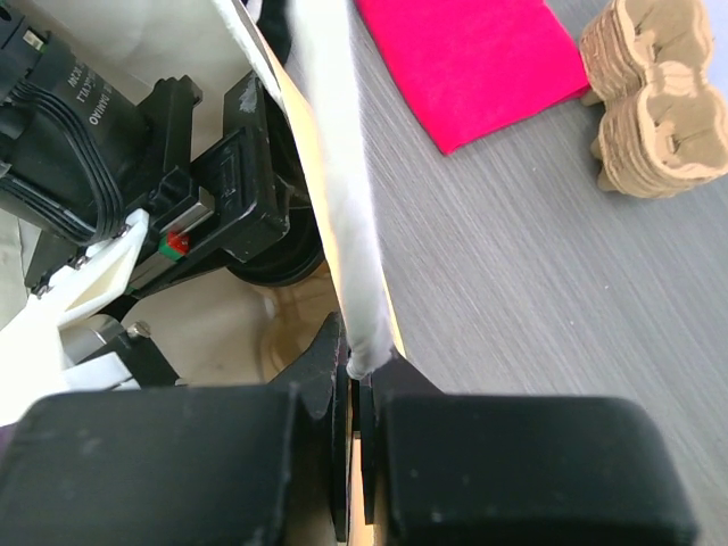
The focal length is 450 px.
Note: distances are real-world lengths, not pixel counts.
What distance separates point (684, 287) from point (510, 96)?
306mm

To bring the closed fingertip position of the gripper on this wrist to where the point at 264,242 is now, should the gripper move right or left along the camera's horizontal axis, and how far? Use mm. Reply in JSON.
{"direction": "left", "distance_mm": 32}

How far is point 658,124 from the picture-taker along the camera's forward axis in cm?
47.6

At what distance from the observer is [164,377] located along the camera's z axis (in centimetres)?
13.2

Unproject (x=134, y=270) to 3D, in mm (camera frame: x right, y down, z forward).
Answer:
(-79, -1, 151)

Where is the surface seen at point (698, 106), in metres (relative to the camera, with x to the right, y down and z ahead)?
(0.342, -0.171, 0.453)

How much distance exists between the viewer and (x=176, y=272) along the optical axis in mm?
158

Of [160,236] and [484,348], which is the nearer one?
[160,236]

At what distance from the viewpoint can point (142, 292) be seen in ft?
0.537

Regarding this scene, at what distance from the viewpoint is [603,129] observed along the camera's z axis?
0.477 m

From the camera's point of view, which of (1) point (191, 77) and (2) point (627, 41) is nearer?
(1) point (191, 77)

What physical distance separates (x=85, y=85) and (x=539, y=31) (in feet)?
1.661

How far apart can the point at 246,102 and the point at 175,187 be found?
0.067 metres

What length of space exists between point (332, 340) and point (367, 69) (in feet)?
1.388

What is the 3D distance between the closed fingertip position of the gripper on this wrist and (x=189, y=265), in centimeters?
6.3

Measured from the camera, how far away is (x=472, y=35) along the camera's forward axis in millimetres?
481

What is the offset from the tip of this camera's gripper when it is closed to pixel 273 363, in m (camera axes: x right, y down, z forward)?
(-0.077, 0.060, 0.234)

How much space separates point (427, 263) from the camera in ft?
1.461

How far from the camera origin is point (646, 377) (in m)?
0.485

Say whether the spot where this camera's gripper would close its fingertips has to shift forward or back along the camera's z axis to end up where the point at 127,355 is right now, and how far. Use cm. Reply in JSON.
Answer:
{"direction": "back", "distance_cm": 2.7}

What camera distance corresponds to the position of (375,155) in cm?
45.3

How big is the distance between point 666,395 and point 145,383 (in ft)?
1.789

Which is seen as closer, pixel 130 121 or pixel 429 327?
pixel 130 121

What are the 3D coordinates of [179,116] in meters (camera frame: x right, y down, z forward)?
(-0.073, -0.061, 0.173)

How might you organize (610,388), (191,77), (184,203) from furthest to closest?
(610,388), (191,77), (184,203)

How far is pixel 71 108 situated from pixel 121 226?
0.132ft

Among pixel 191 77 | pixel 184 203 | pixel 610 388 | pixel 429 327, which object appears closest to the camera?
pixel 184 203
